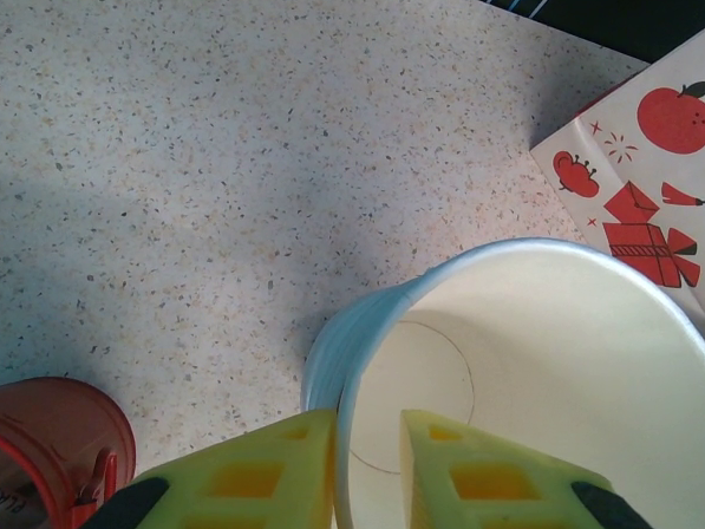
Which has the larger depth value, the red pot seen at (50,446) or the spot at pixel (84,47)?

The spot at pixel (84,47).

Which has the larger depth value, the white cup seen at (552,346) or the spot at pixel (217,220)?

The spot at pixel (217,220).

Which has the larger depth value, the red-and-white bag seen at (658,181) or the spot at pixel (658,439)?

The red-and-white bag seen at (658,181).

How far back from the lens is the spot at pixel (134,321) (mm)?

259mm.

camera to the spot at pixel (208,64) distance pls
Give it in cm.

29.2cm.

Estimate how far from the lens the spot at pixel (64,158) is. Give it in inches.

10.4in.

